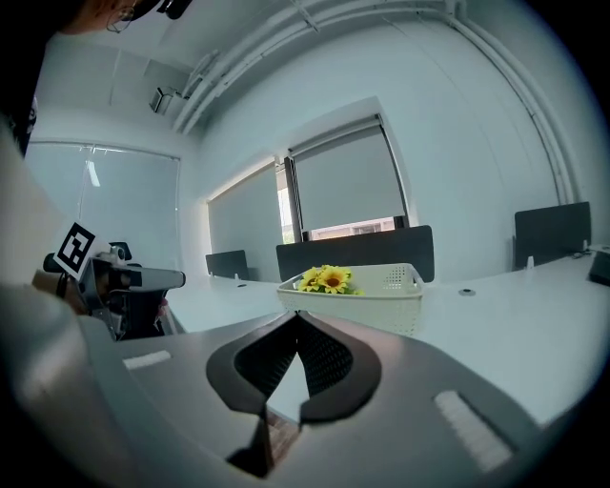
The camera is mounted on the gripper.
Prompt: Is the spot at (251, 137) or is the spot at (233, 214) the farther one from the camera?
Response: spot at (233, 214)

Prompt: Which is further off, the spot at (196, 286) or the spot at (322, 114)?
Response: spot at (196, 286)

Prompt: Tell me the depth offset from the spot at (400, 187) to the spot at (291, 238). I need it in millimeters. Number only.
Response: 426

